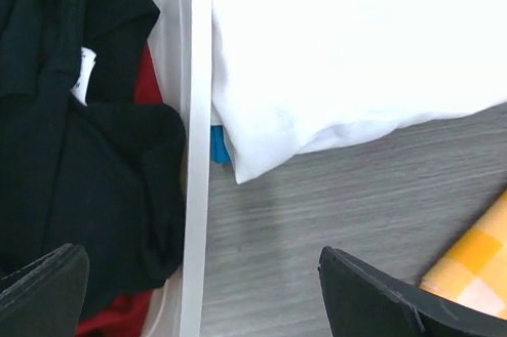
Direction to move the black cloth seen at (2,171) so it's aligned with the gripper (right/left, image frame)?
right
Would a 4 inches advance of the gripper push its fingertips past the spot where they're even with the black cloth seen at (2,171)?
yes
